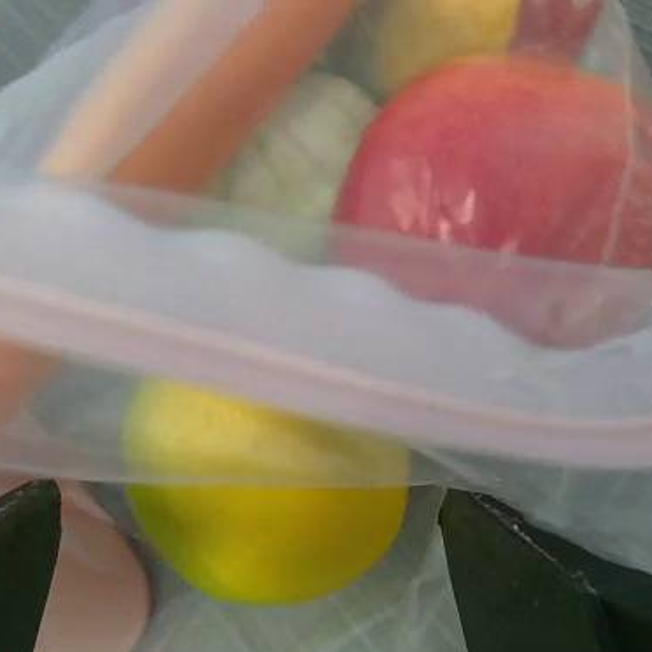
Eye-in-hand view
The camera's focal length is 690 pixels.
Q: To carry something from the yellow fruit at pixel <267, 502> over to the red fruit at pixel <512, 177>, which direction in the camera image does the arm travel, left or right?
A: right
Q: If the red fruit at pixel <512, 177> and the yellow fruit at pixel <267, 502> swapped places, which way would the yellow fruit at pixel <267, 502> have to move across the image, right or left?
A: right
